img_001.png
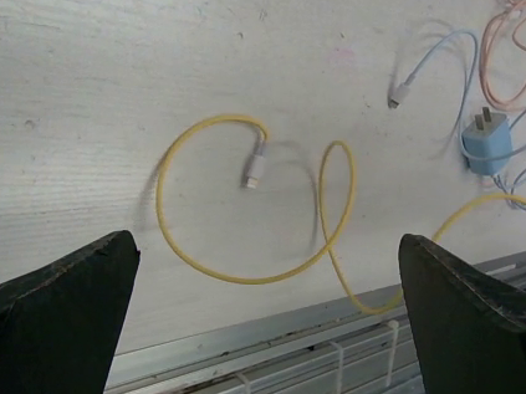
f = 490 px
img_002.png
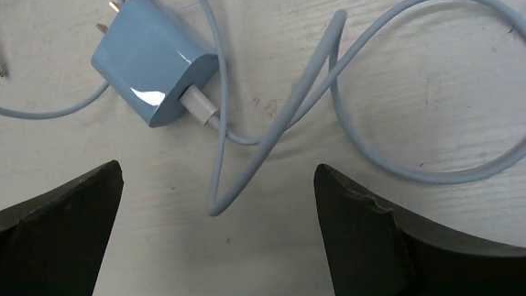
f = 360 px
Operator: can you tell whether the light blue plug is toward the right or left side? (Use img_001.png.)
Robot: Right.
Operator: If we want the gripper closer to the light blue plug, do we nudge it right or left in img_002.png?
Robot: Left.
